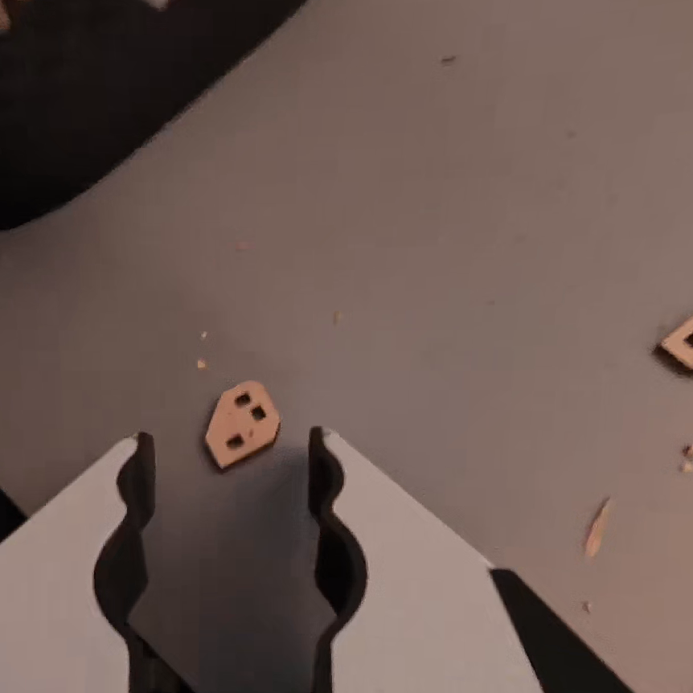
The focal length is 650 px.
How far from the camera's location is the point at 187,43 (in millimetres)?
223

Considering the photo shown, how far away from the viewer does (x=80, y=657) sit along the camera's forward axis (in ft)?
0.225

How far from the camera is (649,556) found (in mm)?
146

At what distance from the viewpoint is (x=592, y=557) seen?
14.6 cm

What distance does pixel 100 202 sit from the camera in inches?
8.13

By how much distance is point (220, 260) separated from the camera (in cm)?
19.3

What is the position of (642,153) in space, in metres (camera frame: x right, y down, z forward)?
(0.077, -0.048, 0.209)

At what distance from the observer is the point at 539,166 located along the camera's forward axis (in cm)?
20.8

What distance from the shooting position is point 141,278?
19.0 centimetres

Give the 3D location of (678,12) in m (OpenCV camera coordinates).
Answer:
(0.094, -0.092, 0.239)

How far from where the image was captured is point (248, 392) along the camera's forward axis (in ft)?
0.543

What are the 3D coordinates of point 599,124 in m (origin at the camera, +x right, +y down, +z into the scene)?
(0.067, -0.057, 0.216)
